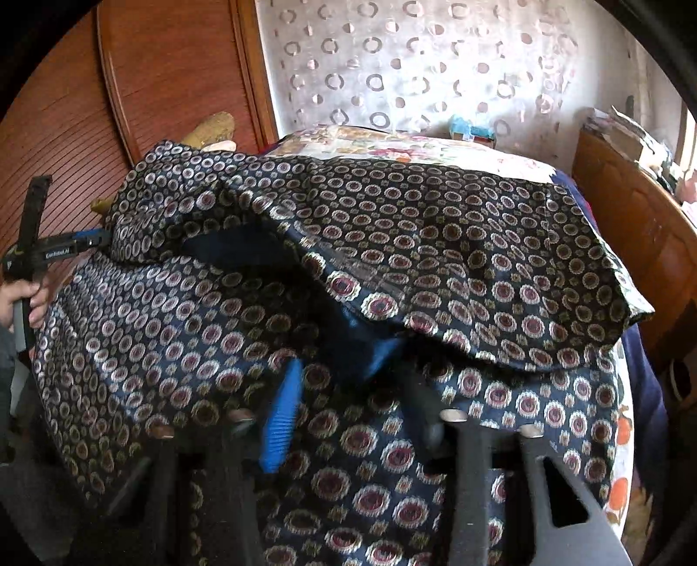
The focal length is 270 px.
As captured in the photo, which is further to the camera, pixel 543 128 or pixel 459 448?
pixel 543 128

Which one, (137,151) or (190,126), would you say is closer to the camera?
(137,151)

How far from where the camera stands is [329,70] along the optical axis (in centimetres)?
154.2

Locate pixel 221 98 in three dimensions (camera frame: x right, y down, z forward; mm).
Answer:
(-559, -898, 868)

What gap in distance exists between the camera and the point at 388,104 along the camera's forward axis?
1654 millimetres

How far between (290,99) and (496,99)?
5.381 feet

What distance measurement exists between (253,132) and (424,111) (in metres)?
1.283

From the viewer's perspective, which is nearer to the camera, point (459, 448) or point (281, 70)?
point (459, 448)

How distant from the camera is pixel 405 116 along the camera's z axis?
1.686 metres

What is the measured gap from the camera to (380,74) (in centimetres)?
148.1

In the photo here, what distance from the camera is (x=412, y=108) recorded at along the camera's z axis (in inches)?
63.92

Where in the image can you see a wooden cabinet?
(641, 227)

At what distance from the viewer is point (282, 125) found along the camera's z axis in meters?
2.000

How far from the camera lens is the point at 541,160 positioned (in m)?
1.490

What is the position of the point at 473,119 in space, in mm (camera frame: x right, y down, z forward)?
(936, -1330, 1524)

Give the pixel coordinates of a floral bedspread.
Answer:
(414,147)

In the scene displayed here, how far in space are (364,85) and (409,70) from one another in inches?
14.45

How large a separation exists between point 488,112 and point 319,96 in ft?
4.309

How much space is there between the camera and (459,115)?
1.543m
